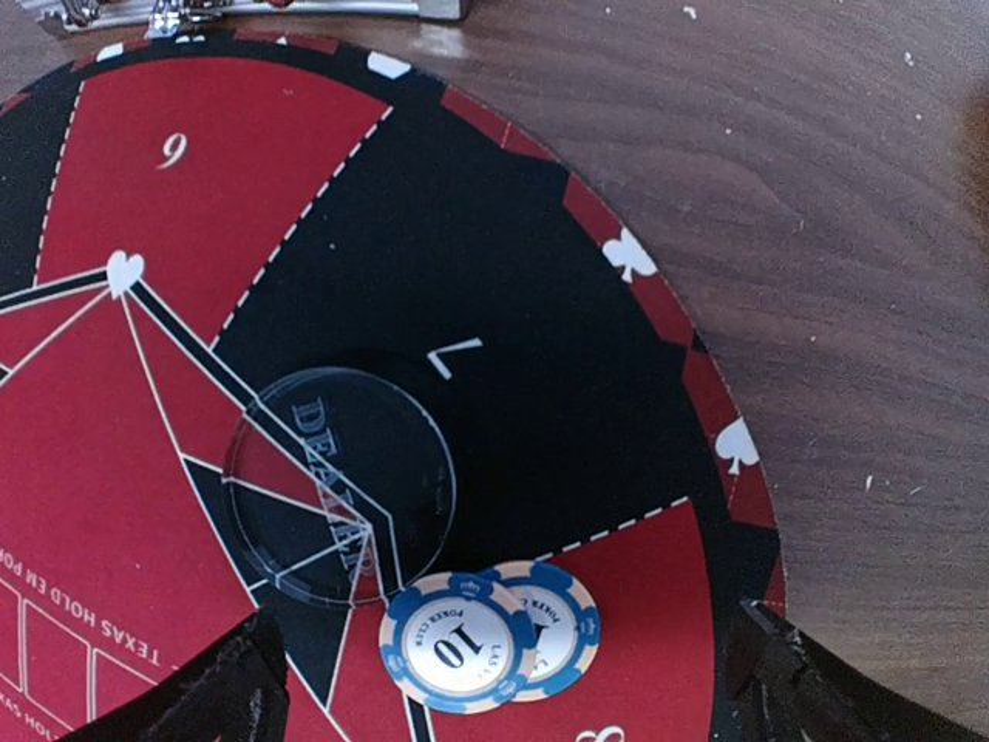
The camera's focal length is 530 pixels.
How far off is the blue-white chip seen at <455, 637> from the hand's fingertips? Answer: 3.2 cm.
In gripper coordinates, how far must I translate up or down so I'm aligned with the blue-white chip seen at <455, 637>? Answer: 2.2 cm down.
